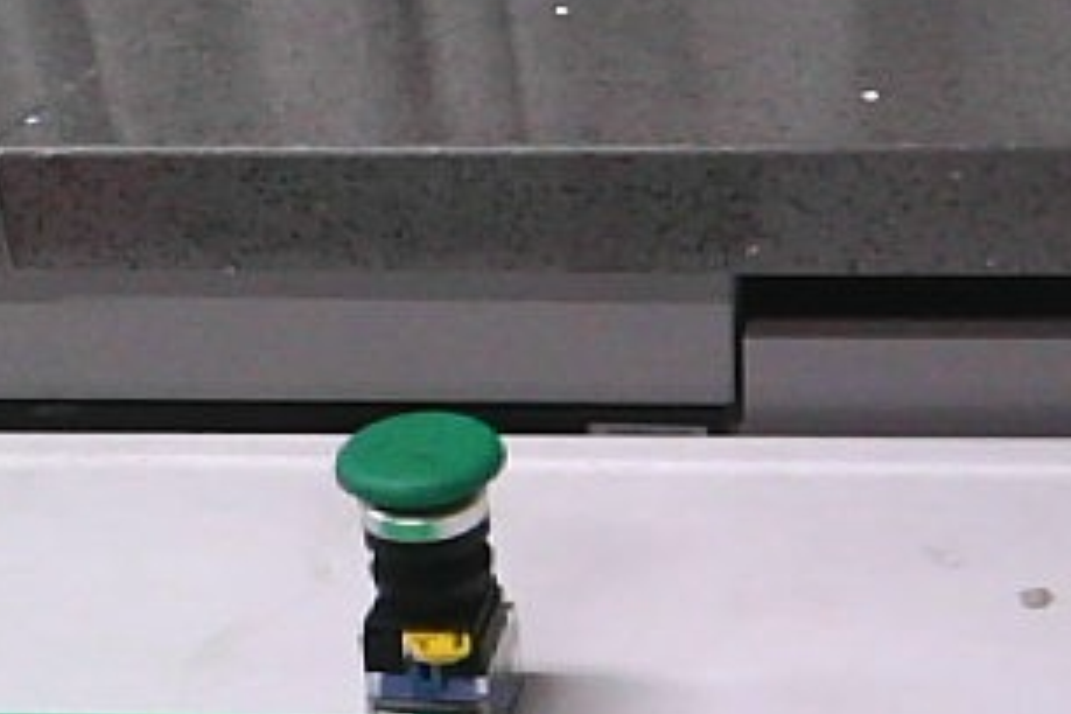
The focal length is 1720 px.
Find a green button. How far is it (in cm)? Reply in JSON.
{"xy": [421, 460], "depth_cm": 38.3}
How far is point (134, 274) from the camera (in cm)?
54.4
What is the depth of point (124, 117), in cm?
54.3
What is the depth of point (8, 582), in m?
0.492
